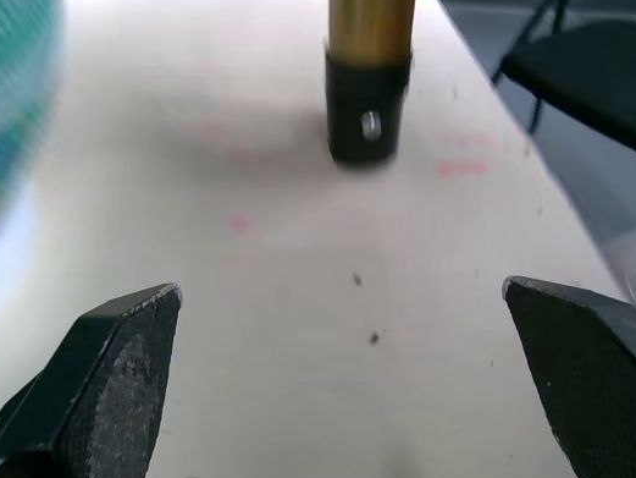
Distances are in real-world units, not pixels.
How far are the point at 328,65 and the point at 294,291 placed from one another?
8.1 cm

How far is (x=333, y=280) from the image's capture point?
153mm

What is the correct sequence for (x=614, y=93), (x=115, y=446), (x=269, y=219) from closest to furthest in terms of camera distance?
(x=115, y=446), (x=269, y=219), (x=614, y=93)

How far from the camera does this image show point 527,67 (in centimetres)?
87.6

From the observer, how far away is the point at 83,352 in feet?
0.21

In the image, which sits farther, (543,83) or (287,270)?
(543,83)

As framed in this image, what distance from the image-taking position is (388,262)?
0.16 meters

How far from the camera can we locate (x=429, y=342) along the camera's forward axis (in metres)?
0.14

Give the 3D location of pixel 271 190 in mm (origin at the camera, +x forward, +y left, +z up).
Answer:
(181, 18, 19)

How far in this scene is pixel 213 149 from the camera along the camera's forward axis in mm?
196

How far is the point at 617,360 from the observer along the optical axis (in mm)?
69

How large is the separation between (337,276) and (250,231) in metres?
0.03

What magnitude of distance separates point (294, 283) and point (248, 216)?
34 millimetres

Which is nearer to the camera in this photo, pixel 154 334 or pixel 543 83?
pixel 154 334

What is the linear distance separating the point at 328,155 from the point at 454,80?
0.10m

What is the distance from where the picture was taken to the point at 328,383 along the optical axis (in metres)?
0.13

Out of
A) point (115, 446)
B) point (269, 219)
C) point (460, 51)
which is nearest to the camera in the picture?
point (115, 446)

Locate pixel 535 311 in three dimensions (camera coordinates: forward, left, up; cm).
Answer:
(9.3, -4.2, -1.4)

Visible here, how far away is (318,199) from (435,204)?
0.04 meters

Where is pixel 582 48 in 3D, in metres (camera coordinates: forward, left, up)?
(0.929, -0.503, 0.362)

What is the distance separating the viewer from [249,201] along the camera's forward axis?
0.18m
